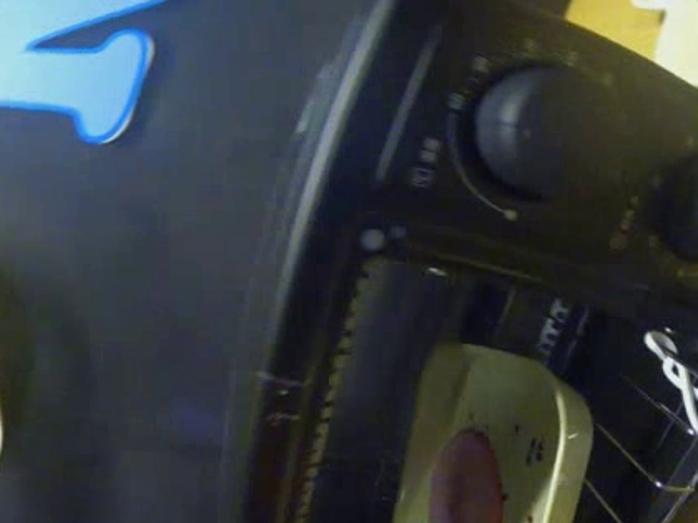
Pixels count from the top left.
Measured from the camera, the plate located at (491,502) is 19.9 cm away.
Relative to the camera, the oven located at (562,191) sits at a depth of 12.6 cm.
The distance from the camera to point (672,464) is 13.6 cm.
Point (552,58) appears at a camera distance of 11.9 cm.
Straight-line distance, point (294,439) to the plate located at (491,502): 11.6 cm.
